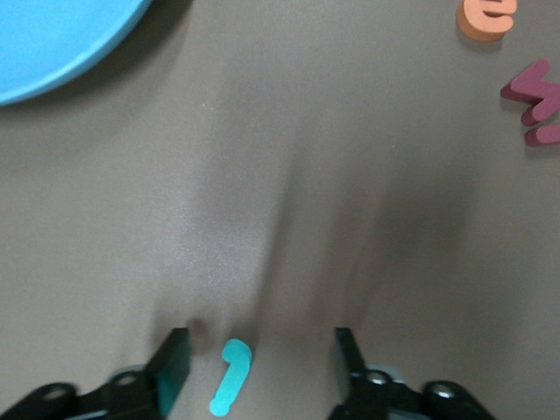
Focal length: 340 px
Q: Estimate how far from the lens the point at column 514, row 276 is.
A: 6.5 inches.
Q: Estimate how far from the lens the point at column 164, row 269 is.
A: 6.6 inches.
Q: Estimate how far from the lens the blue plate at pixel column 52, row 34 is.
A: 6.5 inches.
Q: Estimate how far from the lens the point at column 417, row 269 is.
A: 6.6 inches.
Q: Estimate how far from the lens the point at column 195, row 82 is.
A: 6.7 inches.
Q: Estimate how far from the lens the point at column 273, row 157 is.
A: 6.6 inches.
